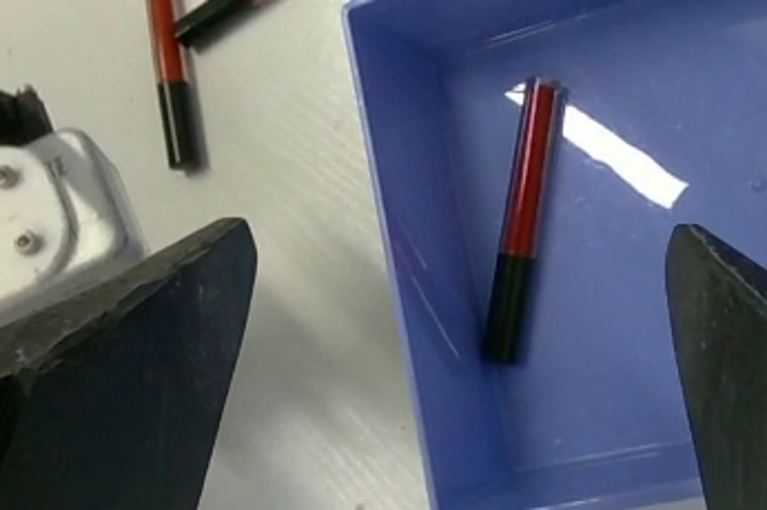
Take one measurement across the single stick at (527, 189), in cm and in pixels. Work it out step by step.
True size ≈ 10.2 cm
Endpoints: (499, 362), (546, 82)
Size in pixels = √((546 - 499)² + (362 - 82)²) = 284 px
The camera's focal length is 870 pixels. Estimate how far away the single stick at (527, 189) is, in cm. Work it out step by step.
Distance from the camera = focal length × true size / size in pixels = 870 × 10.2 / 284 = 31.2 cm
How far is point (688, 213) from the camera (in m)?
0.304
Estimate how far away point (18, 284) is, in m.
0.199
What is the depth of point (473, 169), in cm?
33.2
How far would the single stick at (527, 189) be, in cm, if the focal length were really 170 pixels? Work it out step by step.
Distance from the camera = focal length × true size / size in pixels = 170 × 10.2 / 284 = 6.1 cm
